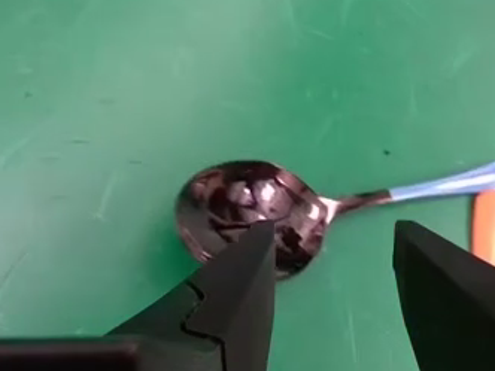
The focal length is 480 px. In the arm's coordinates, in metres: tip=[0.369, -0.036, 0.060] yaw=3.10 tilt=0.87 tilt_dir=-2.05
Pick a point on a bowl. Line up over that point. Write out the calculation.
Bowl: at (249, 204)
Going straight down, the gripper lands at: (244, 280)
Gap right in the image ≈ -0.012 m
Gap up in the image ≈ 0.015 m
Image right, in the arm's axes = (cos(yaw), sin(yaw)) = (cos(3.10), sin(3.10)) = (-0.999, 0.042)
Image up, in the arm's axes = (-sin(yaw), cos(yaw)) = (-0.042, -0.999)
Move = gap right × image right + gap up × image up = -0.012 × (-0.999, 0.042) + 0.015 × (-0.042, -0.999) = (0.011, -0.015) m
Target = tip + move = (0.369, -0.036) + (0.011, -0.015) = (0.380, -0.051) m
Length of the move = √(0.011² + (-0.015)²) = 0.019 m
Lined up before the move (within 0.02 m)? 0.019 < 0.02, so yes
